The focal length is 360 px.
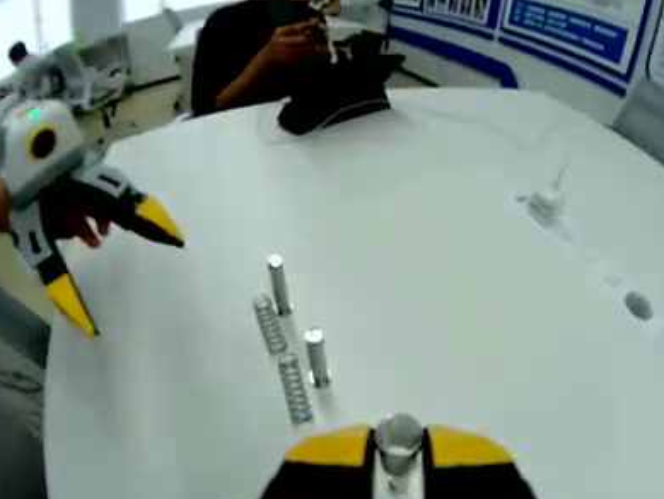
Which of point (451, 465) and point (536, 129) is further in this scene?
point (536, 129)

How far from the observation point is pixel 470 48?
261.0cm

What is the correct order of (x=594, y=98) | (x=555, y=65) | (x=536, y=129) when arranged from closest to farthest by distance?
1. (x=536, y=129)
2. (x=594, y=98)
3. (x=555, y=65)

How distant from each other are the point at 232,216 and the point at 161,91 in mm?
4377

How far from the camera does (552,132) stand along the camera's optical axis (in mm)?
641

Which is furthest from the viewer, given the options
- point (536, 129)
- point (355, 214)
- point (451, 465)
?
point (536, 129)

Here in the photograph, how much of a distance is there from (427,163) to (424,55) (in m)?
3.457

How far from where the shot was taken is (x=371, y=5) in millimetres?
2055

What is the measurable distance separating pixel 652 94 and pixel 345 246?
1.843m

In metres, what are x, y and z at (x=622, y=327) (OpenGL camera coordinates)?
(0.284, -0.078, -0.265)

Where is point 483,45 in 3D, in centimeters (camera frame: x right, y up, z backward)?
(117.3, 171.7, -243.8)

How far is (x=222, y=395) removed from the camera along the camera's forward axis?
0.806 feet

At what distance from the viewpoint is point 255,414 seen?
235 millimetres

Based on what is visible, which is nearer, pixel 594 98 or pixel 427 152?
pixel 427 152

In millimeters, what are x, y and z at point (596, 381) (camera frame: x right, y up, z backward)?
(218, -114, -228)

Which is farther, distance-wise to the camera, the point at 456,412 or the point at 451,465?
the point at 456,412

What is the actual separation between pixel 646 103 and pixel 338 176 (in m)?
1.756

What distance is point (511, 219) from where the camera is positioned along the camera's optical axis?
398 mm

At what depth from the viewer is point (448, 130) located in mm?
602

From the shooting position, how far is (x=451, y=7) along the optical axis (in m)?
2.633

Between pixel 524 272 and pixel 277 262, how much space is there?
24.5 centimetres

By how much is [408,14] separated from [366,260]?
3.994 meters

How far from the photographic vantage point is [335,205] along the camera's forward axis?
0.422 m
